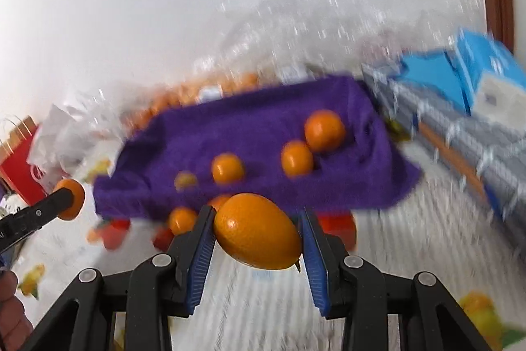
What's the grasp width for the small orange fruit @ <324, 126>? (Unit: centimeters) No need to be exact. That'd be about 4 cm.
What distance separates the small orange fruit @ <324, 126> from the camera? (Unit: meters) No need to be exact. The small orange fruit @ <324, 126> sits about 0.25 m away.
